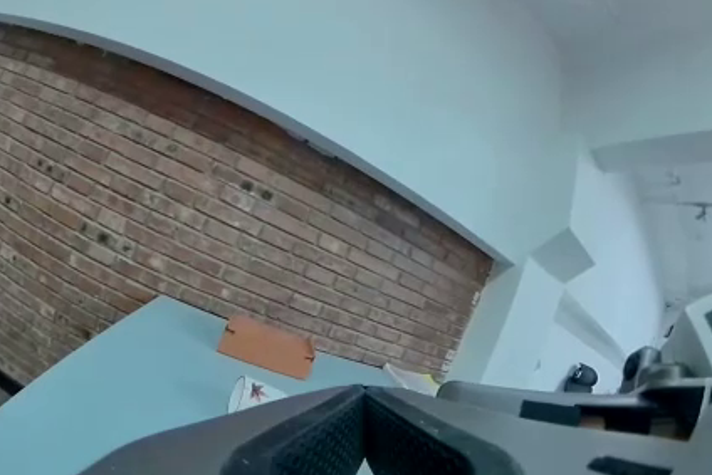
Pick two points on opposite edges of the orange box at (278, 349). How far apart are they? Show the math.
Actual span ≈ 22.7 cm
Endpoints: (225, 331), (311, 361)
Span in pixels = sqrt((311 - 225)^2 + (361 - 331)^2) = 91 px
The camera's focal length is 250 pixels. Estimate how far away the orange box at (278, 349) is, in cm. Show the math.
Distance = focal length * actual span / span in pixels = 250 * 22.7 / 91 = 62.4 cm
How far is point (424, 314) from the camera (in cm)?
105.6
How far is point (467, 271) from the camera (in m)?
1.120
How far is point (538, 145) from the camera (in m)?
1.045
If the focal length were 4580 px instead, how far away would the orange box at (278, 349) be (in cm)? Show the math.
Distance = focal length * actual span / span in pixels = 4580 * 22.7 / 91 = 1142.5 cm
